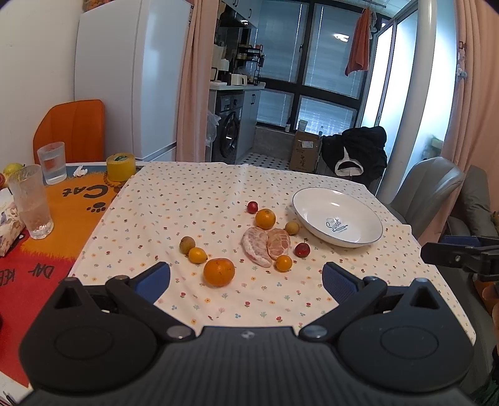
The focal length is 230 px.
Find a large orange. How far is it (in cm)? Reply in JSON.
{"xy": [219, 272], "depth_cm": 29.6}
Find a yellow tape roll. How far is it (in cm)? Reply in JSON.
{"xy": [120, 165], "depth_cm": 51.0}
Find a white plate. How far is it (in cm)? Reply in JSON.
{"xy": [331, 215], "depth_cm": 51.1}
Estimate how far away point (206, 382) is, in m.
0.041
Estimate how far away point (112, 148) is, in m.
1.009
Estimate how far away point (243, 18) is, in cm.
177.4
